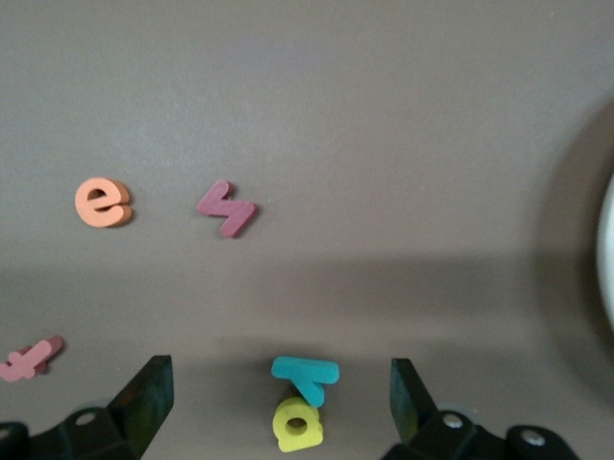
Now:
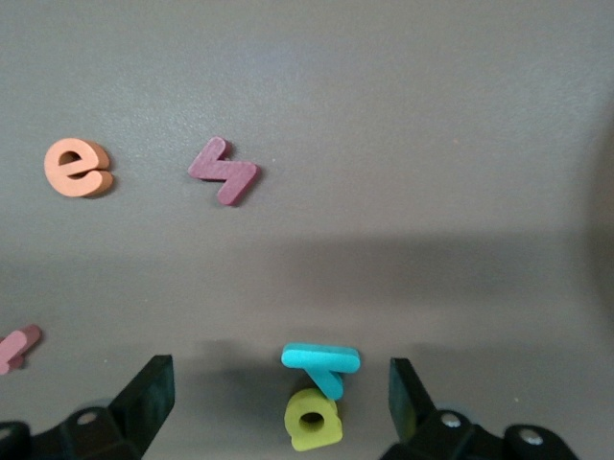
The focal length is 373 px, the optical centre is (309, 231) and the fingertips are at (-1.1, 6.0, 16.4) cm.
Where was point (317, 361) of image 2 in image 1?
[302, 373]
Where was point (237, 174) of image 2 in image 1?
[238, 212]
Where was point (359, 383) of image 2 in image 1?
[338, 393]
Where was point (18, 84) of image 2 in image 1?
[56, 131]
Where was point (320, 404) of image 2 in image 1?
[304, 411]
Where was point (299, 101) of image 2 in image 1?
[292, 151]
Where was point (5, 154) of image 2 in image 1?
[41, 189]
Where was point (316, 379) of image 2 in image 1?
[300, 388]
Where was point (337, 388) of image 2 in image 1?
[319, 397]
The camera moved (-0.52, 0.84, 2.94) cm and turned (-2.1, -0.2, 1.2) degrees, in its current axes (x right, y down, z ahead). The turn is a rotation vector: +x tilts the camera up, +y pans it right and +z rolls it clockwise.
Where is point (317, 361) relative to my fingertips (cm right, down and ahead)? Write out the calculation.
Match in image 1: (302, 373)
Lens distortion: small
Without the rotation = (302, 373) rotated by (2.1, 0.2, -1.2) degrees = (306, 358)
Disparity in x = 306 - 317 = -11 px
Pixels from centre = 306 - 309 = -3 px
Depth = (focal length * move right - pixels from centre * move ahead) / disparity = (373 * (-0.52) - (-3) * 2.94) / (-11) = (-193.96 - (-8.82)) / (-11) = -185.14 / (-11) = 16.8 cm
Right of the camera = (x - centre x) * depth / focal length = (317 - 309) * 16.8 / 373 = 0.4 cm
Down from the camera = (y - centre y) * depth / focal length = (361 - 231) * 16.8 / 373 = 5.9 cm
From the fingertips = (right, down, depth) - fingertips = (0.4, 5.9, 16.8) - (-1.1, 6.0, 16.4) = (1.5, -0.1, 0.4) cm
Between the fingers? yes
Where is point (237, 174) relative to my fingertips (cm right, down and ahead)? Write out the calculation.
Match in image 1: (238, 212)
Lens distortion: small
Without the rotation = (238, 212) rotated by (2.1, 0.2, -1.2) degrees = (239, 200)
Disparity in y = 200 - 174 = 26 px
Pixels from centre = 200 - 231 = -31 px
Depth = (focal length * move down - pixels from centre * move ahead) / disparity = (373 * 0.84 - (-31) * 2.94) / 26 = (313.32 - (-91.14)) / 26 = 404.46 / 26 = 15.6 cm
Right of the camera = (x - centre x) * depth / focal length = (237 - 309) * 15.6 / 373 = -3.0 cm
Down from the camera = (y - centre y) * depth / focal length = (174 - 231) * 15.6 / 373 = -2.4 cm
From the fingertips = (right, down, depth) - fingertips = (-3.0, -2.4, 15.6) - (-1.1, 6.0, 16.4) = (-1.9, -8.4, -0.8) cm
Between the fingers? no
